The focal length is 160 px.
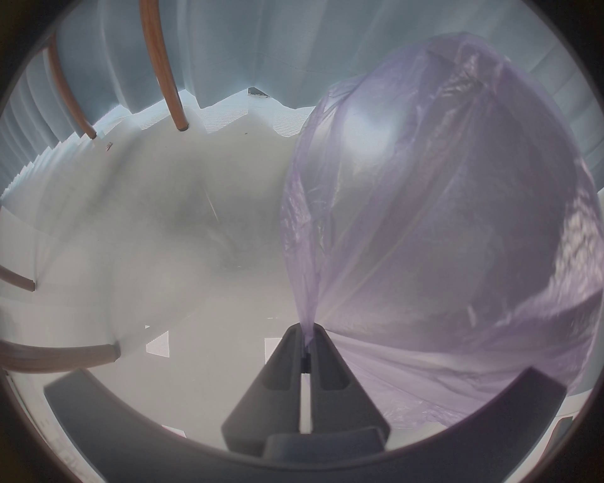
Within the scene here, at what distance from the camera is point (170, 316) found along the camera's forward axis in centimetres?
17.4

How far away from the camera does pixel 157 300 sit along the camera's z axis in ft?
0.572

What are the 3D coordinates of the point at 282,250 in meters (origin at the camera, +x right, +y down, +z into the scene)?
(-0.027, 0.013, 0.234)

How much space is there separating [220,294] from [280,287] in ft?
0.268

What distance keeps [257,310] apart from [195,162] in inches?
10.54

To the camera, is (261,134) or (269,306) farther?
(261,134)

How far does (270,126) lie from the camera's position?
11.82 inches

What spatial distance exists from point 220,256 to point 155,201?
153mm

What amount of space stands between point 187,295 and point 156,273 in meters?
0.059

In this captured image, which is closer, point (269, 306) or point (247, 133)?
point (269, 306)

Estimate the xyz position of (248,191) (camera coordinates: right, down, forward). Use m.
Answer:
(-0.083, -0.079, 0.248)

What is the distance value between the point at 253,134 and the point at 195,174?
0.140 meters

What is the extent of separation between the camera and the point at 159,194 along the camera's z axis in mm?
213

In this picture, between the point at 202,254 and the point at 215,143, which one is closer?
the point at 202,254

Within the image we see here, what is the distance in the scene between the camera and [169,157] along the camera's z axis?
233mm

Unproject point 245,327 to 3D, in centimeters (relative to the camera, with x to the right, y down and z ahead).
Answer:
(-7.3, 11.3, 19.5)

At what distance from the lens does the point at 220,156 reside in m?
0.255

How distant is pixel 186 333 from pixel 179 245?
0.401 feet

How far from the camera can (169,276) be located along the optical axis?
18.8cm

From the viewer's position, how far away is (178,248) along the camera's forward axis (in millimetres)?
201

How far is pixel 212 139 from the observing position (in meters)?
0.262
